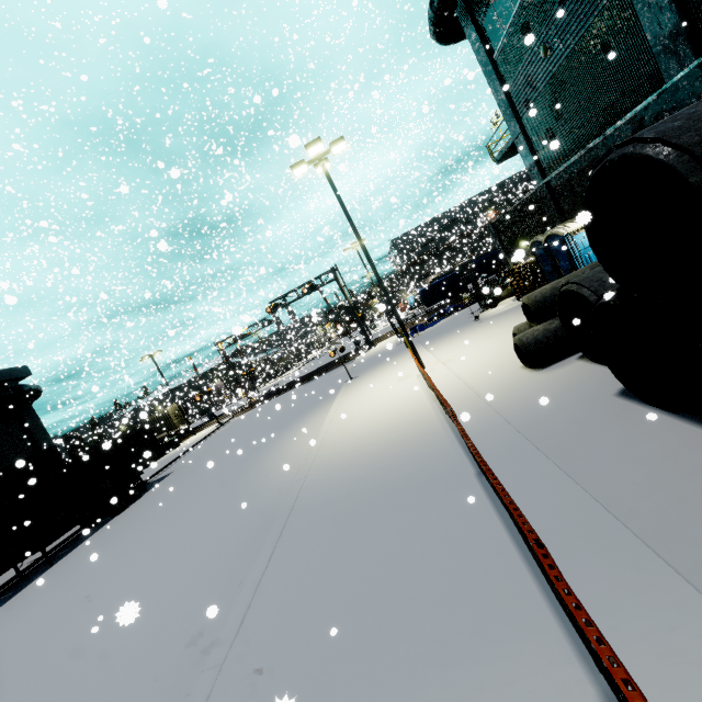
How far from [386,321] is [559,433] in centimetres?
6939

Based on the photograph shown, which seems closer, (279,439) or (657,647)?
(657,647)

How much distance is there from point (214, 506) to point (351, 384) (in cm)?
1013

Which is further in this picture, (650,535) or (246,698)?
(246,698)

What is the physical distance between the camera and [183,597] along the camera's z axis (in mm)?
7133

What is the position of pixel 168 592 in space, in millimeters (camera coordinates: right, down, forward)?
(-3957, 5241, 7605)

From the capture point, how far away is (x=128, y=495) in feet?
63.6

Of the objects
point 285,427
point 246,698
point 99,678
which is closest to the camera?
point 246,698

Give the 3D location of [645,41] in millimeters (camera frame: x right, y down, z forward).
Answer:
(7958, -8373, 9484)

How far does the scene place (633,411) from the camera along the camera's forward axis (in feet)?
18.3

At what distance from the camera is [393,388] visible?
14281 mm

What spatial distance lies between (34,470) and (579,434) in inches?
1182

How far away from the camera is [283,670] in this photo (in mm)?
3928

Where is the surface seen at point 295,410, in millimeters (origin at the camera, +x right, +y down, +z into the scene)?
(-3595, 3880, 22781)

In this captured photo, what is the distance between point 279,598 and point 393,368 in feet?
46.8

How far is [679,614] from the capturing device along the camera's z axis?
8.82 ft

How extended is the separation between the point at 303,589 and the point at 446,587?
226cm

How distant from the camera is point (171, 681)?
5027 millimetres

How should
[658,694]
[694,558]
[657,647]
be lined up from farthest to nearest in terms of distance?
1. [694,558]
2. [657,647]
3. [658,694]

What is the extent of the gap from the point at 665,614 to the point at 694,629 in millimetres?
175

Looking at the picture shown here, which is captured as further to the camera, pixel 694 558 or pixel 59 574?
pixel 59 574

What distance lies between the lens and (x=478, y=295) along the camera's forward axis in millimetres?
22891

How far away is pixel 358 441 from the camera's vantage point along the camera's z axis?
10164 mm
